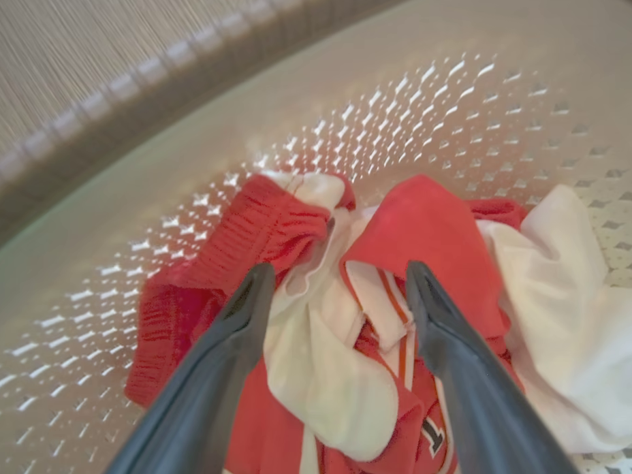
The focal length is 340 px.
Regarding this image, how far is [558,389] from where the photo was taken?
0.435 feet

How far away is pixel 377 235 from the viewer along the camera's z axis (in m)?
0.133

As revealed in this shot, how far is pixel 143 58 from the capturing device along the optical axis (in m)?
0.239

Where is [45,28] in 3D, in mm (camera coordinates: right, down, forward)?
(-185, -143, 237)

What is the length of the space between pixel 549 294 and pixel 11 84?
0.343 meters

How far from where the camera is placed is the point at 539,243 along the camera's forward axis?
145 millimetres

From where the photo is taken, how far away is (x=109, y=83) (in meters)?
0.237

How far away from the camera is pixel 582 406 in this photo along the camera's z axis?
13.2 cm

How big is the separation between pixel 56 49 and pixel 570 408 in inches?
14.42

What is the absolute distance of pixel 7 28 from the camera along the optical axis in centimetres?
23.5

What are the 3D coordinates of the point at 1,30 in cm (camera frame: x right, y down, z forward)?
(-21.5, -14.1, 23.5)

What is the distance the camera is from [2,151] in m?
0.230

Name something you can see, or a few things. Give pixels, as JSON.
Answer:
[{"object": "clothing", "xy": [434, 218]}]
